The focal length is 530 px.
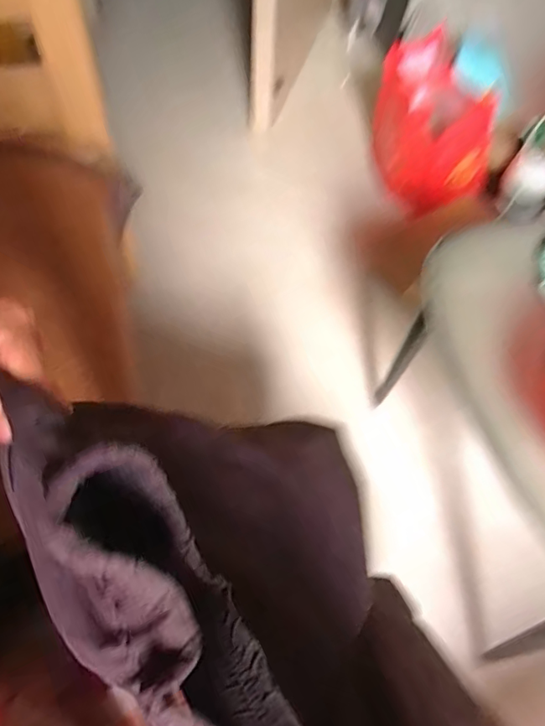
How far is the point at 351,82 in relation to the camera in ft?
5.647

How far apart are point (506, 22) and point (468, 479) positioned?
4.178 ft

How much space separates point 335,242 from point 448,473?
1.849ft

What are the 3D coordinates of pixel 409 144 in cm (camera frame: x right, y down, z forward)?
(28.8, -46.0, 110.7)

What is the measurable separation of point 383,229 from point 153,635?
3.543 feet

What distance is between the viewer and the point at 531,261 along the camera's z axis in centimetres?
58.0

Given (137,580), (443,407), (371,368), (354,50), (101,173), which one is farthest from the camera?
(354,50)

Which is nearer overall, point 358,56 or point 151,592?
point 151,592

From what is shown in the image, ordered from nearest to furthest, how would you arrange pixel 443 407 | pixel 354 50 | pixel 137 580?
1. pixel 137 580
2. pixel 443 407
3. pixel 354 50

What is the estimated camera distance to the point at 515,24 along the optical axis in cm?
141.5

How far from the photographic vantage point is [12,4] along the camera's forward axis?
27.72 inches

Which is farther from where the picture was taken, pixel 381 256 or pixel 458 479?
pixel 381 256

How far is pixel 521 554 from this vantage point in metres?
0.779

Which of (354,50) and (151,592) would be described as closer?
(151,592)

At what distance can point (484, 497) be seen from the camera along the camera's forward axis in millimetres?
849

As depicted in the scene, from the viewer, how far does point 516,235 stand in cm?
59.6

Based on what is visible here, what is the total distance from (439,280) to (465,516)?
45.5 cm

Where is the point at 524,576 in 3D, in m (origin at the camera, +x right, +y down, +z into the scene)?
(0.365, 0.310, 0.763)

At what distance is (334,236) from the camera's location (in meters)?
1.189

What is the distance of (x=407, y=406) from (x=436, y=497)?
16.4 cm

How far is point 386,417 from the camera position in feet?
3.165

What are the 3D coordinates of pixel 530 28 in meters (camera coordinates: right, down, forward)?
(0.693, -0.901, 1.416)

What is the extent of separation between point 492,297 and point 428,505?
0.460 meters
